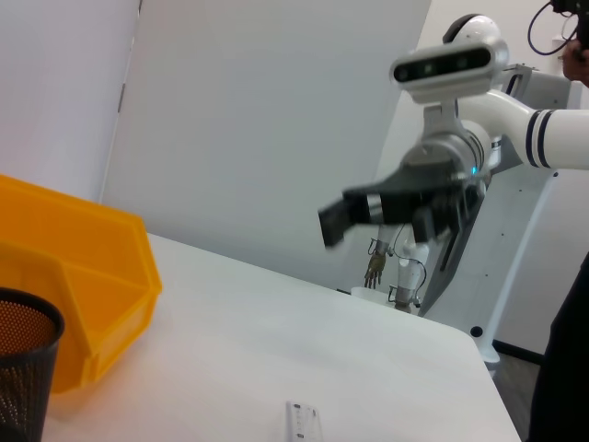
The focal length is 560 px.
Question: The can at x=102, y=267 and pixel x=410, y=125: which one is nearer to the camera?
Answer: the can at x=102, y=267

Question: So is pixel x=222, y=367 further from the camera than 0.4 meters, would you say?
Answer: yes

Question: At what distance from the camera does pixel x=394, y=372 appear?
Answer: 0.626 meters

